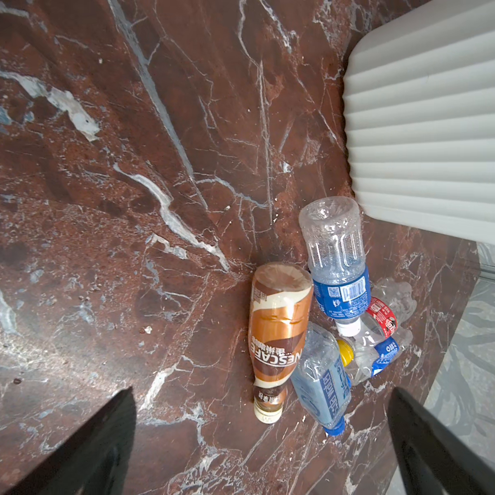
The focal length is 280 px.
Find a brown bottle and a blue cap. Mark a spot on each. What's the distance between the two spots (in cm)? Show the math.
Brown bottle: at (282, 286), depth ≈ 24.6 cm
Blue cap: at (338, 430), depth ≈ 37.2 cm
Gap in the image plane ≈ 21.5 cm
Depth gap = 37.2 - 24.6 = 12.6 cm
Straight-line distance = sqrt(gap in the image plane^2 + depth gap^2) = sqrt(21.5^2 + 12.6^2) = 24.9 cm
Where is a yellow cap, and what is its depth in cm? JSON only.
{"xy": [346, 351], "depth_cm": 35.2}
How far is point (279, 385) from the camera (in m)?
0.284
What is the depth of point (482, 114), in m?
0.211
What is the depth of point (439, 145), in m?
0.245
